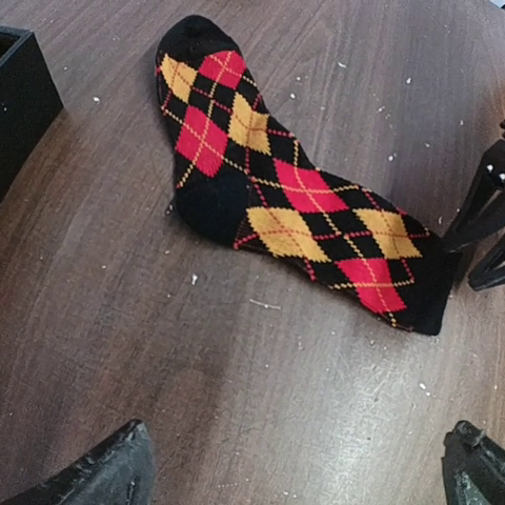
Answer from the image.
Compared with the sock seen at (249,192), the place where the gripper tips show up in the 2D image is lower.
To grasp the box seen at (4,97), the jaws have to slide left.
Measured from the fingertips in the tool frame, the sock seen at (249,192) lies 31 millimetres to the left, 38 millimetres up and 153 millimetres forward.
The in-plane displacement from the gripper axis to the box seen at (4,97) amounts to 173 millimetres to the left and 116 millimetres up.
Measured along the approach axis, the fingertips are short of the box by 107 millimetres.
